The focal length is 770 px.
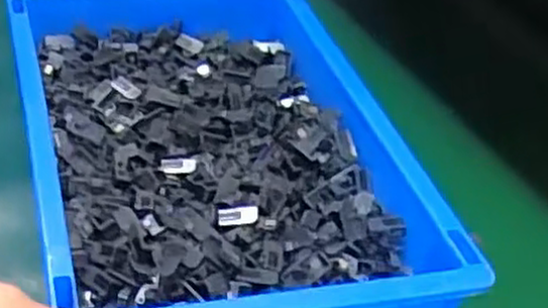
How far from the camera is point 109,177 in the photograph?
1.428 feet

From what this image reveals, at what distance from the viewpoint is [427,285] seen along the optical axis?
14.60 inches

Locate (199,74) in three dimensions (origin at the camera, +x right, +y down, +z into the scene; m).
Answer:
(-0.052, -0.055, 0.539)

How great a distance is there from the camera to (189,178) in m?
0.444

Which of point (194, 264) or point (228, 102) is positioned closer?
point (194, 264)

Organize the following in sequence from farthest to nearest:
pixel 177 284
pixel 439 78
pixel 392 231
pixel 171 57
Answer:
pixel 439 78 > pixel 171 57 > pixel 392 231 > pixel 177 284

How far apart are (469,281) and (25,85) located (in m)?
0.272

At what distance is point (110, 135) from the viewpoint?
466 mm

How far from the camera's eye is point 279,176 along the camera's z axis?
459mm

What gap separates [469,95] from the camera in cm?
75.1

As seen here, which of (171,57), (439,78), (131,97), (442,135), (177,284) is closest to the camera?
(177,284)

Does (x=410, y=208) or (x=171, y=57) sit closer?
(x=410, y=208)

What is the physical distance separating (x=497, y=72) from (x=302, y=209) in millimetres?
379

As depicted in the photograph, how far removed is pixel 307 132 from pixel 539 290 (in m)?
0.168

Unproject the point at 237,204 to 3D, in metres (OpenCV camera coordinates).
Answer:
(-0.020, 0.028, 0.424)

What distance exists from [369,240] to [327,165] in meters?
0.059

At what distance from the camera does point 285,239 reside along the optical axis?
0.409 metres

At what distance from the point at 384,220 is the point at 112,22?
0.834 feet

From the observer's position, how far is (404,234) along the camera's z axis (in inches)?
16.93

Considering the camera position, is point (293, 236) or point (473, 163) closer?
point (293, 236)

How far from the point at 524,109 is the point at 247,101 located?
31.4 cm

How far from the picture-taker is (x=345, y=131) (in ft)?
1.579

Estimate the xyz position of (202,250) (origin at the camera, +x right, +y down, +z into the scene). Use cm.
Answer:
(-3.6, 4.9, 39.0)
